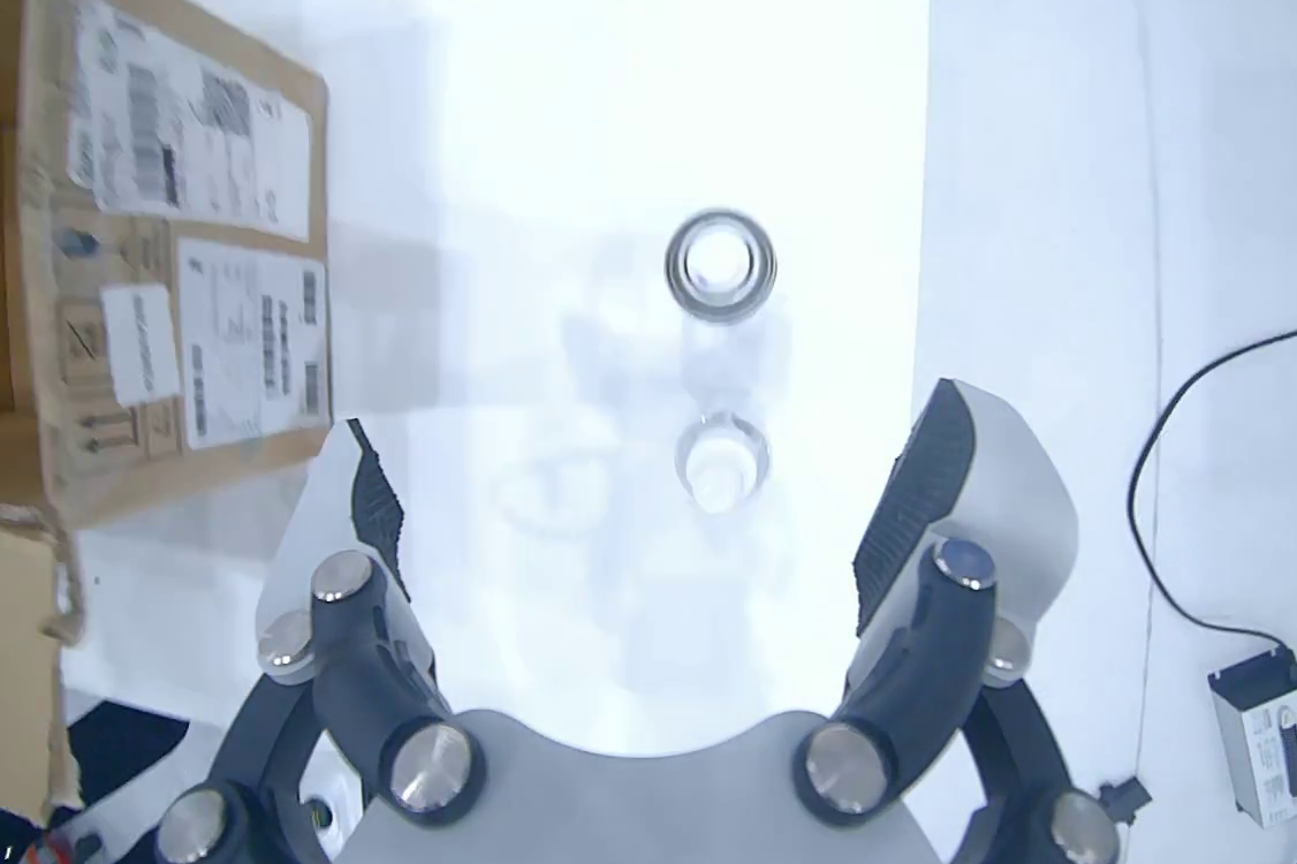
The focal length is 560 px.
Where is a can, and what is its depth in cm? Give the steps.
Location: (721, 263)
Opposite edges: (666, 266), (776, 266)
Size in pixels = 776 − 666 = 110 px
True size ≈ 4.4 cm
Depth = focal length × true size ÷ size in pixels = 560 × 4.4 ÷ 110 = 22.4 cm
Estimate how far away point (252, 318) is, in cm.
28.8
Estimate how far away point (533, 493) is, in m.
0.340
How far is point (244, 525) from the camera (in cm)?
38.1
